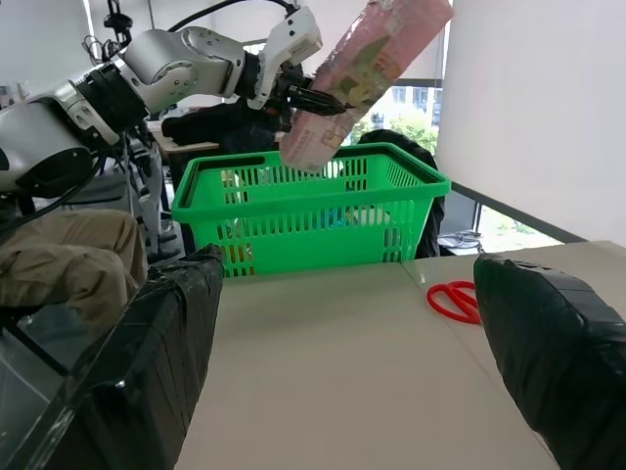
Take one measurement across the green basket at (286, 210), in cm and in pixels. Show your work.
Physical size ≈ 35.3 cm
Edges: (177, 220), (433, 199)
Apparent size = √((433 - 177)² + (220 - 199)²) = 257 px
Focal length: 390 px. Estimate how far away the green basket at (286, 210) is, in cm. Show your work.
Distance from the camera = focal length × physical size / apparent size = 390 × 35.3 / 257 = 53.6 cm
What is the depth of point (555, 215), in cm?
81.9
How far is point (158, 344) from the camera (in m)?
0.060
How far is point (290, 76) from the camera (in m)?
0.405
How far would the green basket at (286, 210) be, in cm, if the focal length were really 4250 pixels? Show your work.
Distance from the camera = focal length × physical size / apparent size = 4250 × 35.3 / 257 = 583.8 cm
